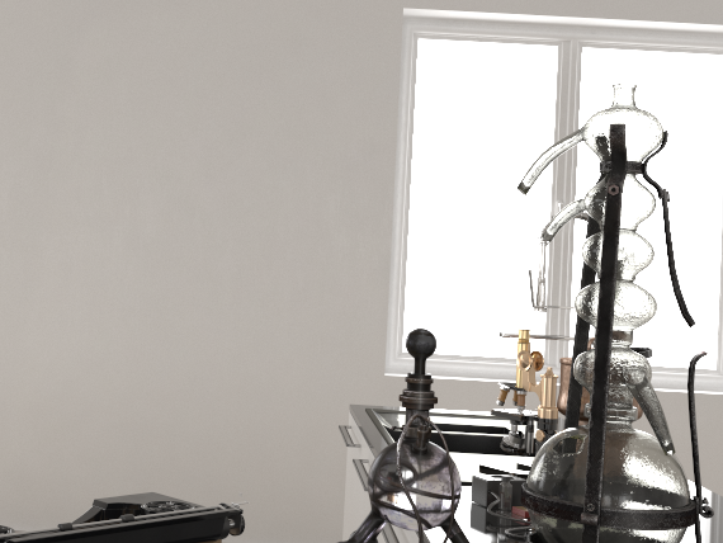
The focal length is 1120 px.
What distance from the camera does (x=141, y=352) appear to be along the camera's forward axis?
5.30 meters

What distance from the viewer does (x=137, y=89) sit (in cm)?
531

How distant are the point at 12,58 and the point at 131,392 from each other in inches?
67.2

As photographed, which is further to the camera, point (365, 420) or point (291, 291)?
point (291, 291)

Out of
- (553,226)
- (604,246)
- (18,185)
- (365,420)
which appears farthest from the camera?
(18,185)

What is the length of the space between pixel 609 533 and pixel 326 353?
13.0 feet

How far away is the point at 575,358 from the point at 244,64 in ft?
13.1

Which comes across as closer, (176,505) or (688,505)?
(176,505)

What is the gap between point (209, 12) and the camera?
534 centimetres

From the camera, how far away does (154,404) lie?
530 cm

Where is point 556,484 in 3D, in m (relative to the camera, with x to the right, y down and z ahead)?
(0.25, 0.27, 1.48)

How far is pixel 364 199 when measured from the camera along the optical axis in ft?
17.7

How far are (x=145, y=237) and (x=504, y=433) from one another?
2642mm

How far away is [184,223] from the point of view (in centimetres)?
532

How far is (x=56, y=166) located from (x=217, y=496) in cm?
175

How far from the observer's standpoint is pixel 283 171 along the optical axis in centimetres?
536

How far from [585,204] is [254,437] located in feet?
13.1

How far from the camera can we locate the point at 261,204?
5.35 metres

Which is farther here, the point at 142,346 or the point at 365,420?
the point at 142,346

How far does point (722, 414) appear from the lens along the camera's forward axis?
18.1 feet

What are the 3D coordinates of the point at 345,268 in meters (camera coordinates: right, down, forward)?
(-0.08, -0.02, 5.37)

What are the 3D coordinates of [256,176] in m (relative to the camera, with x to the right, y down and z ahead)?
(-0.50, -0.45, 5.35)

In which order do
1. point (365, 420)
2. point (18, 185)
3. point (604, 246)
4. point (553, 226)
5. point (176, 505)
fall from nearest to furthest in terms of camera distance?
1. point (176, 505)
2. point (604, 246)
3. point (553, 226)
4. point (365, 420)
5. point (18, 185)
